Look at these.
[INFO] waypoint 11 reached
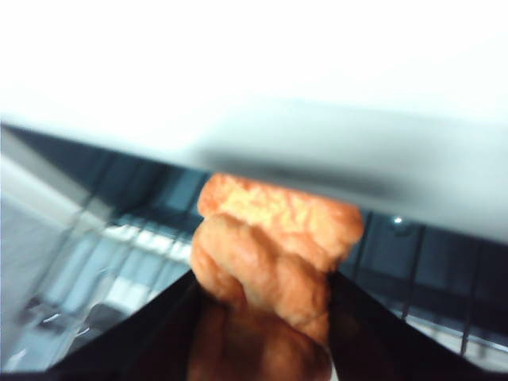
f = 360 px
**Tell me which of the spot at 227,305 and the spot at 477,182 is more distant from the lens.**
spot at 227,305

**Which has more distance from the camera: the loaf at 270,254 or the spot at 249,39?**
loaf at 270,254

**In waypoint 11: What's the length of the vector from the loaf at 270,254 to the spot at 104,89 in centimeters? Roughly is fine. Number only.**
5

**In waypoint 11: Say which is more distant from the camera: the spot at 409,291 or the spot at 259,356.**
spot at 409,291

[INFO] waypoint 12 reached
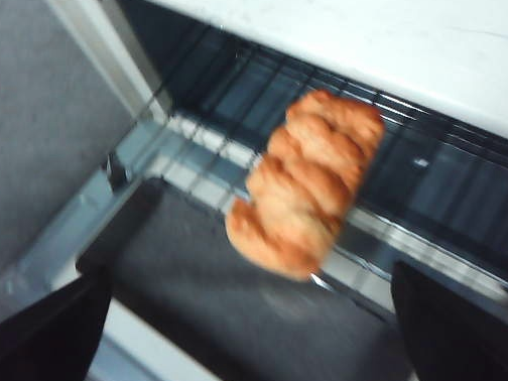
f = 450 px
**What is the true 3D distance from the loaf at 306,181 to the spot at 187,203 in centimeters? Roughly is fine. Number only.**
16

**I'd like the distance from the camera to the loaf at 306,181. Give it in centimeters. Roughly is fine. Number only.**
22

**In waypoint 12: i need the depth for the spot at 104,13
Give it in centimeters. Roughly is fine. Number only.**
25

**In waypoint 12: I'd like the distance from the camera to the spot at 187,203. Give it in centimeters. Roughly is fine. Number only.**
36

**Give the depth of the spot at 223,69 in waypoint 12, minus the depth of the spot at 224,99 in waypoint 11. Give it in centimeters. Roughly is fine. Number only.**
29

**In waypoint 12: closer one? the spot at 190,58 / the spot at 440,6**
spot at 440,6

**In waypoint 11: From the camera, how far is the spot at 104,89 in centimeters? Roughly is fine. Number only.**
7

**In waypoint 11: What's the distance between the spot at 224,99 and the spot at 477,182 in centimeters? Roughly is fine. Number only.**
5

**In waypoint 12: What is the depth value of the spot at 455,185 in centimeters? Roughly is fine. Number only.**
32

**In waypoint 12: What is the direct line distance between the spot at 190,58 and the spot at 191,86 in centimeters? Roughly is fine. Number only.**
2

